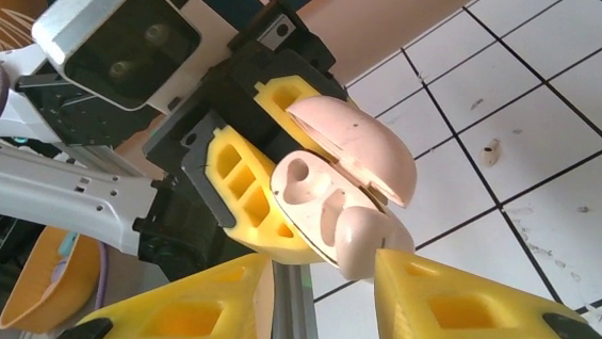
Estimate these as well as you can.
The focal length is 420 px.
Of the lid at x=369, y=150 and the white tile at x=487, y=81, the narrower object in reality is the lid.
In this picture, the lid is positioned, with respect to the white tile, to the left.
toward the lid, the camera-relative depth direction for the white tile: closer
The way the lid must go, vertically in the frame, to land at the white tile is up.
